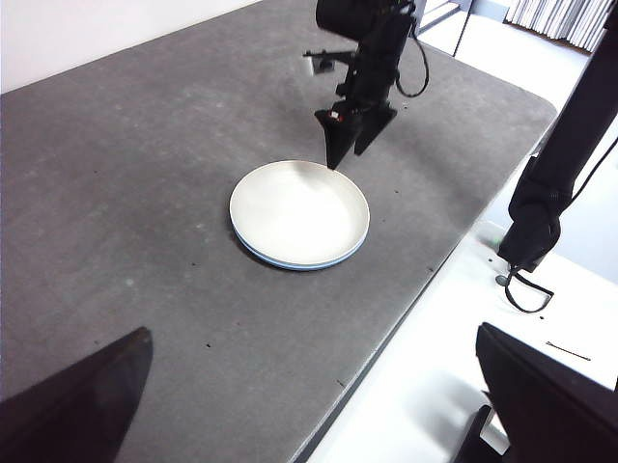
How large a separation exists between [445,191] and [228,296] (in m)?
0.407

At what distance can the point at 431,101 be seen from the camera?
0.921 meters

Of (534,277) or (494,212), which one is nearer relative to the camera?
(534,277)

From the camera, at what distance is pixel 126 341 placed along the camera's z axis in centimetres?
11.0

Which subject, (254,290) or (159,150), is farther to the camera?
(159,150)

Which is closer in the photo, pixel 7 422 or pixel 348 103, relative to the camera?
pixel 7 422

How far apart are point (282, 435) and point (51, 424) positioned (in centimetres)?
41.2

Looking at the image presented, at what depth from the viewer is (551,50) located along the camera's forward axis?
2.963 m

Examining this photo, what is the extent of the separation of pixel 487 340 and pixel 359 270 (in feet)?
1.623

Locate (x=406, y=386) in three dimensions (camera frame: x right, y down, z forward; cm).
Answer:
(10.2, 17.7, 50.3)

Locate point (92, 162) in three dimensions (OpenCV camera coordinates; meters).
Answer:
(-0.350, -0.109, 0.688)

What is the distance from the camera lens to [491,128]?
88.1cm

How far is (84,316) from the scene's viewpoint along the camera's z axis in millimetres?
516

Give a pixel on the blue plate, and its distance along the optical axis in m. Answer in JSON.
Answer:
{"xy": [281, 263], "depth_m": 0.585}

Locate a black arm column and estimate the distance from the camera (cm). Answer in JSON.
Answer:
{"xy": [550, 193], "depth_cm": 55.9}

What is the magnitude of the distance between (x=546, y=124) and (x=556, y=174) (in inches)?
16.67

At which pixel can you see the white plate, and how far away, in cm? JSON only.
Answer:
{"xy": [300, 211], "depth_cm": 65.9}

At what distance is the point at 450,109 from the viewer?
91.0cm

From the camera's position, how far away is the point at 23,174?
65.6cm

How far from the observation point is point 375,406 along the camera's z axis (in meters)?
0.485
